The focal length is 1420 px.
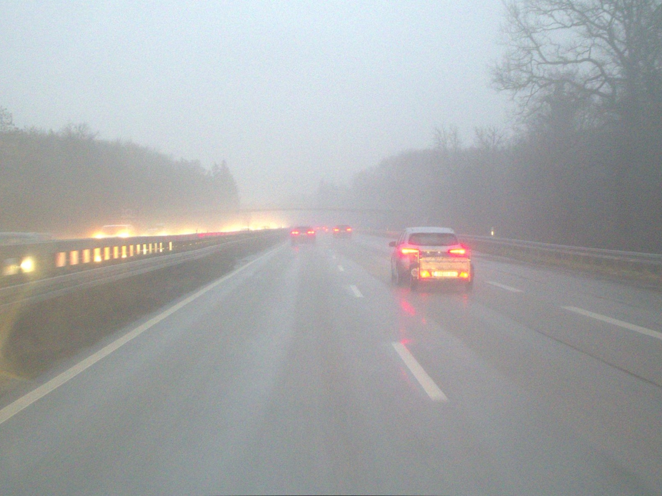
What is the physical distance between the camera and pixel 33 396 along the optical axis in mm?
12186

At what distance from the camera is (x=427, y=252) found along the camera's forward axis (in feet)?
115

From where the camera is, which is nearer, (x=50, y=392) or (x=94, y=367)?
(x=50, y=392)

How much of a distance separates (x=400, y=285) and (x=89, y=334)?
13.9 metres

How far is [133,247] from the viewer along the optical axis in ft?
101

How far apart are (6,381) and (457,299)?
19455 millimetres

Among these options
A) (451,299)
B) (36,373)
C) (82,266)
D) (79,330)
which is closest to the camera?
(36,373)

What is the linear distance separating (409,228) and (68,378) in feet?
62.0

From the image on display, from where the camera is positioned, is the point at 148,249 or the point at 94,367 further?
the point at 148,249

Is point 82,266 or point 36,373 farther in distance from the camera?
point 82,266

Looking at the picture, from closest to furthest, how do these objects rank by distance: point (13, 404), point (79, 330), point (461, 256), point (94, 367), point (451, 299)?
point (13, 404), point (94, 367), point (79, 330), point (451, 299), point (461, 256)

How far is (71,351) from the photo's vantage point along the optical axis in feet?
54.2

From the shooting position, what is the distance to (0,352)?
594 inches

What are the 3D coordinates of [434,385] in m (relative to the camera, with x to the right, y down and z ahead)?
(1.00, 1.33, 13.73)

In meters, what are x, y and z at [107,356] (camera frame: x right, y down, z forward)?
(-2.55, 1.24, 16.15)

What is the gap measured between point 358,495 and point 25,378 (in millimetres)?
6523

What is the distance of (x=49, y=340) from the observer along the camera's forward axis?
16.6 metres

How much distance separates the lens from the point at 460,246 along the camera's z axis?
115 feet

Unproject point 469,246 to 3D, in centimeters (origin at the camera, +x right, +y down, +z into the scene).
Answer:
(312, -3, 3195)

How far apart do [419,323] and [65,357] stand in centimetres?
1671

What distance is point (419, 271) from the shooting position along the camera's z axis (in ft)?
105

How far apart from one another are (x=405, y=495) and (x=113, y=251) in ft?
67.2

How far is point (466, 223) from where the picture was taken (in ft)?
105
